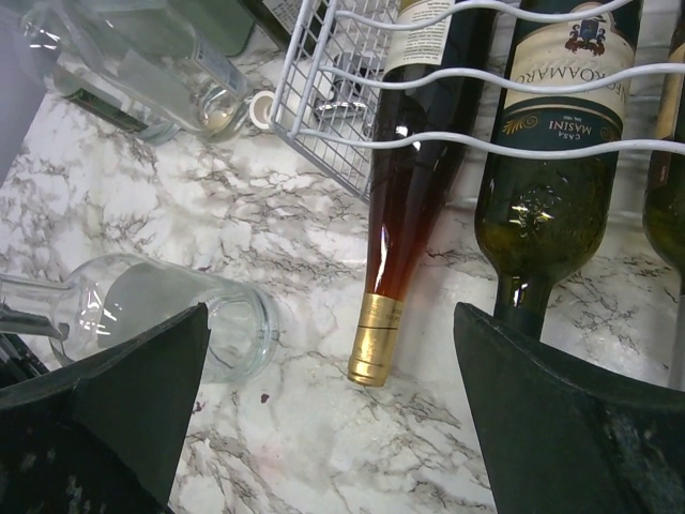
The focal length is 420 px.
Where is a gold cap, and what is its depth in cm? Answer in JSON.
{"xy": [369, 363], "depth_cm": 28.7}
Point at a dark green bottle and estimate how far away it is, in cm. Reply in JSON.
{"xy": [541, 211], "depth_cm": 23.4}
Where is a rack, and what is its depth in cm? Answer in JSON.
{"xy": [326, 93], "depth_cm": 39.4}
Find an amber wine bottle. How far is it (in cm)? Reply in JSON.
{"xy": [412, 177], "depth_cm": 28.2}
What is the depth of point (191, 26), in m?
0.390
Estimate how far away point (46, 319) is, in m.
0.264
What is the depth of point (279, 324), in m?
0.382
